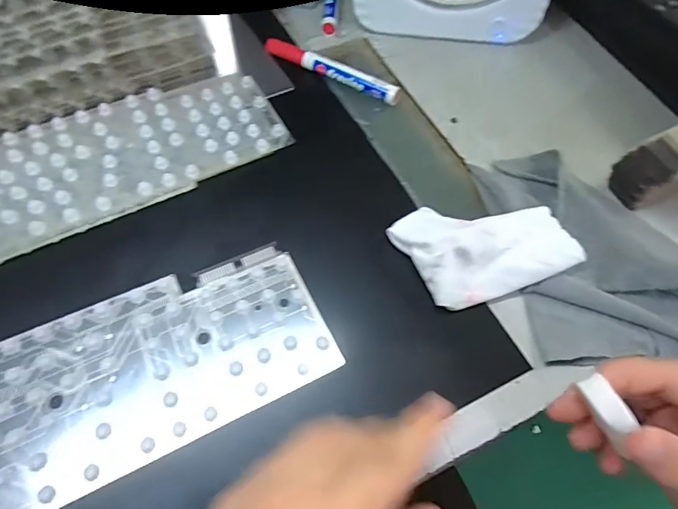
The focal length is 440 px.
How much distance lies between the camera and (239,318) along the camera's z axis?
0.296 m

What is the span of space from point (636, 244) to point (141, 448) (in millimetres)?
360

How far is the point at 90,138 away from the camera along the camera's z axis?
14.35 inches

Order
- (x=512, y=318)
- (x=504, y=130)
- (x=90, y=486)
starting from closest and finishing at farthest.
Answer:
(x=90, y=486), (x=512, y=318), (x=504, y=130)

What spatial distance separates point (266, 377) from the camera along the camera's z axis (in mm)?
277

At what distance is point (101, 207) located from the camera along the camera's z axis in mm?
334

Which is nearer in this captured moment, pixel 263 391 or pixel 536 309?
pixel 263 391

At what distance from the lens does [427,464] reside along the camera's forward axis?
0.846ft

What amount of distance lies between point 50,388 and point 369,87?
346 millimetres

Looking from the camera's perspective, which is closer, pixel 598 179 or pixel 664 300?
pixel 664 300

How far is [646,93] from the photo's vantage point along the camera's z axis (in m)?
0.432

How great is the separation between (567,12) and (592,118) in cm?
17.1

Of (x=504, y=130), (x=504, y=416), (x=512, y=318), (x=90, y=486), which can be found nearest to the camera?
(x=90, y=486)

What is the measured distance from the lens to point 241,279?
1.018ft

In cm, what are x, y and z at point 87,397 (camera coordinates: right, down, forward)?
(-15.4, 8.8, 26.8)

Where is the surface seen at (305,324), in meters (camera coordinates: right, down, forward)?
(-0.023, 0.047, 0.296)

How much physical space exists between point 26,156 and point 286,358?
271 mm

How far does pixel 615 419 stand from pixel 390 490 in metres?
0.103

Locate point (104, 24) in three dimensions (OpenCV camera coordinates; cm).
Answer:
(-18.2, -17.9, 33.8)

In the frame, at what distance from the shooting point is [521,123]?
41.3cm

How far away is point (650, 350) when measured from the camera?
0.980 feet

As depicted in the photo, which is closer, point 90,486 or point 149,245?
point 90,486

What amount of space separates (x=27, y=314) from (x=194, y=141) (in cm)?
24.4
